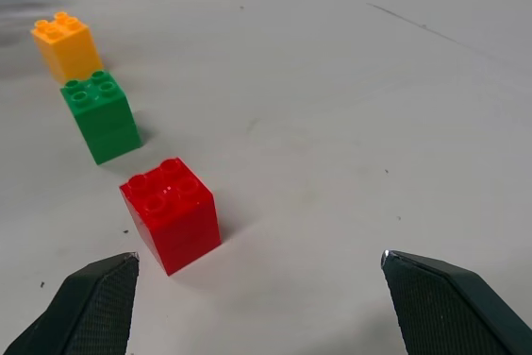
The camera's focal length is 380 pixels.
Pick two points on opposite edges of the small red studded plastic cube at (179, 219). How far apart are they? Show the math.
Physical size ~ 4.3 cm
Endpoints: (150, 171), (201, 255)
Size in pixels = sqrt((201 - 150)**2 + (255 - 171)**2) = 98 px
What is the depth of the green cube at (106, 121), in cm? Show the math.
Physical size ~ 4.4 cm
Endpoints: (86, 80), (122, 153)
Size in pixels = sqrt((122 - 86)**2 + (153 - 80)**2) = 81 px
Depth = focal length * physical size / size in pixels = 380 * 4.4 / 81 = 20.6 cm
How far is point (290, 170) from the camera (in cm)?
20.1
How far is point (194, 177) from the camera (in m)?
0.153
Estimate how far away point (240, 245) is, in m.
0.174
